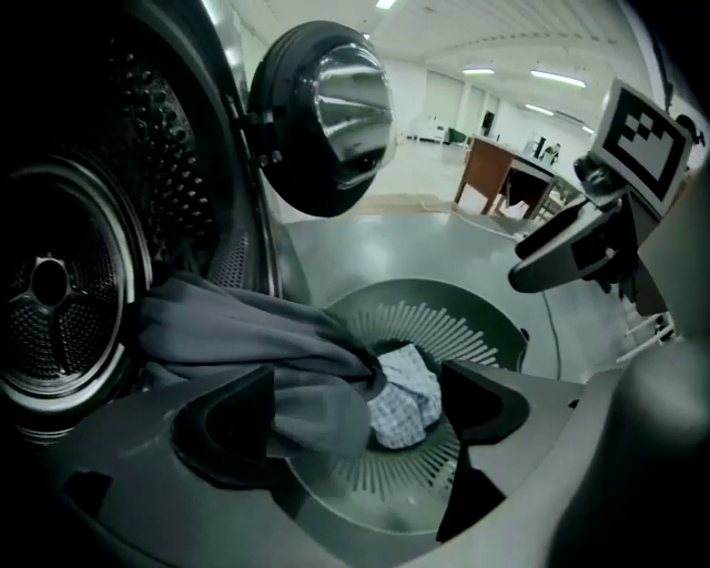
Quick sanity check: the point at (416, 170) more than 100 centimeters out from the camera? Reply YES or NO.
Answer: YES
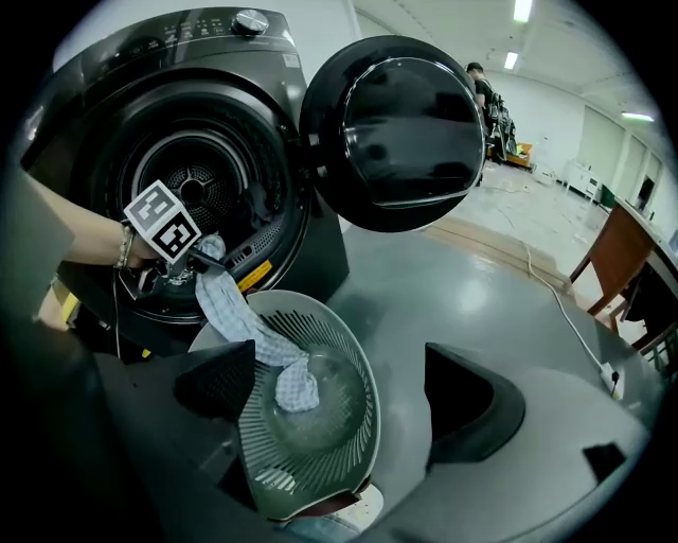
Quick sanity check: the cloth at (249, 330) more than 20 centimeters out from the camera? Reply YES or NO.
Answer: YES
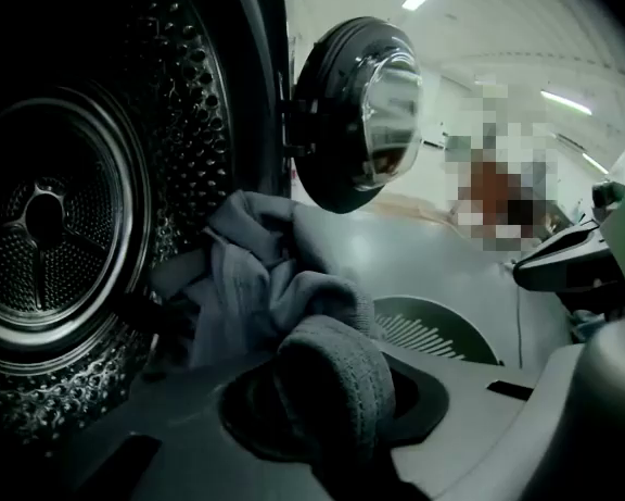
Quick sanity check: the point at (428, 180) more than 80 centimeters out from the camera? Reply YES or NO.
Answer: YES
